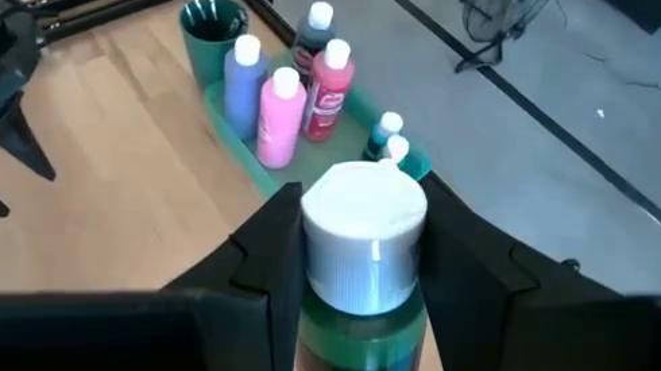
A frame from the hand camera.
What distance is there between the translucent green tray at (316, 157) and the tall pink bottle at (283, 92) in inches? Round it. ~6 inches
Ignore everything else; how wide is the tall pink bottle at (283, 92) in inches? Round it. ~2 inches
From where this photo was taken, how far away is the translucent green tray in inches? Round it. ~24 inches
